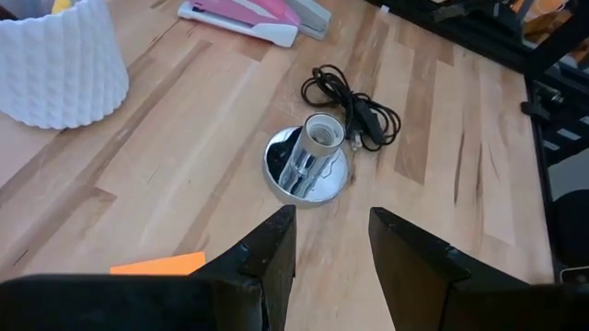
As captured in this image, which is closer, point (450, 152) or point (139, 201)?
point (139, 201)

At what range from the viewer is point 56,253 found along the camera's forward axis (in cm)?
23.9

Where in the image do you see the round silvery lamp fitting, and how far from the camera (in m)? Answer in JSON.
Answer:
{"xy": [308, 165], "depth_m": 0.304}

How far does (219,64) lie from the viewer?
381mm

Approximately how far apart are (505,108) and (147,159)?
0.543m

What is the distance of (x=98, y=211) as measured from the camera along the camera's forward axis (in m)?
0.262

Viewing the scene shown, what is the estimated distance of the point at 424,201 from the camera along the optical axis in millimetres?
356

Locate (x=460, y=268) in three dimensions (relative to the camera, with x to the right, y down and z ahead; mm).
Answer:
(34, 21, 61)

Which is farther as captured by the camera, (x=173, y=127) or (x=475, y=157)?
(x=475, y=157)

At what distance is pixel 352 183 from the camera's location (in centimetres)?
34.4

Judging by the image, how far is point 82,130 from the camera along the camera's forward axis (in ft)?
0.966

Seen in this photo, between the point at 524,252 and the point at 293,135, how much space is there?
0.311 metres

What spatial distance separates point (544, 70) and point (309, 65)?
45.6 centimetres

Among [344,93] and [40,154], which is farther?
[344,93]

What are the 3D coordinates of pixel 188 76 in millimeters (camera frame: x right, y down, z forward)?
(-132, -111, 359)

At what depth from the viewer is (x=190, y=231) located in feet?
0.898

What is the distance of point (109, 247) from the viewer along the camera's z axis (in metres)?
0.250

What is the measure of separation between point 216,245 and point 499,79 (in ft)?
1.825
